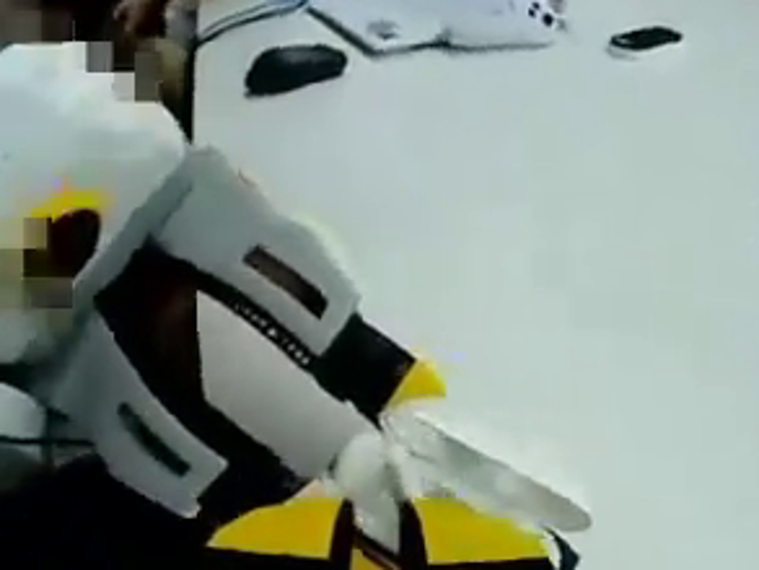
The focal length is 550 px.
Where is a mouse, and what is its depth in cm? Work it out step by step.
Position in the image: (291, 66)
Opposite edges: (248, 77), (344, 53)
Span in pixels = √((344 - 248)² + (77 - 53)²) = 99 px
Real span ≈ 9.6 cm
Depth = focal length × real span / span in pixels = 550 × 9.6 / 99 = 53.3 cm
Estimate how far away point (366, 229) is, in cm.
30.9
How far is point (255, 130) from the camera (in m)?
0.434
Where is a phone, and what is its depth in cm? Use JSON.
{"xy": [654, 37], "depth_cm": 53.0}
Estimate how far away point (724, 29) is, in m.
0.616
